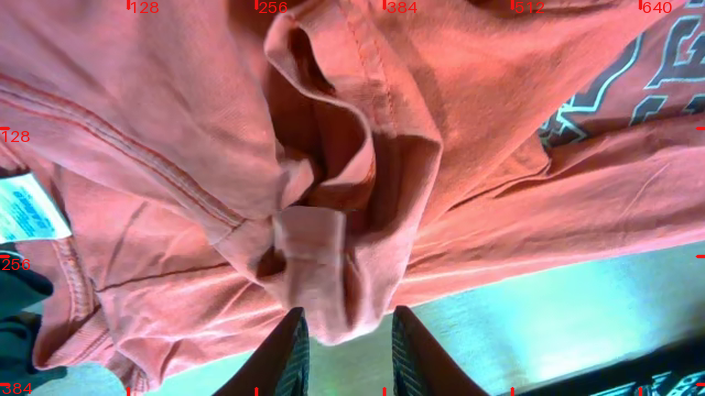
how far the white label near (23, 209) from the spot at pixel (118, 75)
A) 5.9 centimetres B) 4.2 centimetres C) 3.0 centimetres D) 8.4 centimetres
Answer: D) 8.4 centimetres
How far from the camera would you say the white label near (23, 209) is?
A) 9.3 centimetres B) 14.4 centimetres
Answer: B) 14.4 centimetres
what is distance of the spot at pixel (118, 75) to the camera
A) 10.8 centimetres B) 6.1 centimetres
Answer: A) 10.8 centimetres
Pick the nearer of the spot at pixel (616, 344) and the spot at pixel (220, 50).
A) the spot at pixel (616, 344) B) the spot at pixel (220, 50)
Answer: B) the spot at pixel (220, 50)
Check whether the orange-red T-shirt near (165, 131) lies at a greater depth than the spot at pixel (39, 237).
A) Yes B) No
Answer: B) No
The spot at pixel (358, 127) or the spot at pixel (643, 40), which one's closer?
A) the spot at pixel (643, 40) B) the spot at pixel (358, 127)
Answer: B) the spot at pixel (358, 127)
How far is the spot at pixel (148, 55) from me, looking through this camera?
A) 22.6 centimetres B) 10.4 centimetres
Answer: B) 10.4 centimetres
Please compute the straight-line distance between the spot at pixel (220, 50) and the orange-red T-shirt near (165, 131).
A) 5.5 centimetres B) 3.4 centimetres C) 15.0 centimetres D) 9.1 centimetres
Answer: B) 3.4 centimetres
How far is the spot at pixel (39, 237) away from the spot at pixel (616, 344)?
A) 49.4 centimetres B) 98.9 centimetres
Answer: A) 49.4 centimetres
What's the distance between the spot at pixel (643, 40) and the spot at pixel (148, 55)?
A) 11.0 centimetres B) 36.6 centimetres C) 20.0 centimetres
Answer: C) 20.0 centimetres
